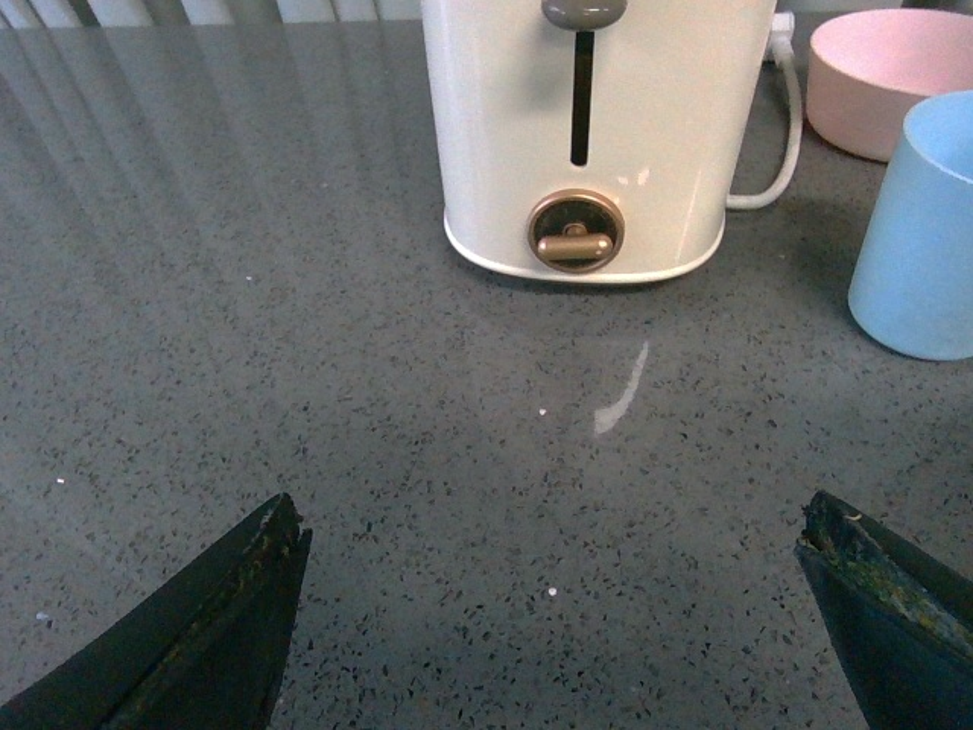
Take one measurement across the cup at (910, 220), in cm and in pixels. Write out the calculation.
True size ≈ 9.4 cm
Edge pixels: (910, 111), (910, 355)
Size in the image = 355 - 111 = 244 px
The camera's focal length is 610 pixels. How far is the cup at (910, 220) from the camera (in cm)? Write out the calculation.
Depth = focal length × true size / size in the image = 610 × 9.4 / 244 = 23.5 cm
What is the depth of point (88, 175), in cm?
40.8
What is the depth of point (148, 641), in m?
0.068
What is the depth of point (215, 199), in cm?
37.6
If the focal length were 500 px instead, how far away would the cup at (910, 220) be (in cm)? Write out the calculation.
Depth = focal length × true size / size in the image = 500 × 9.4 / 244 = 19.3 cm
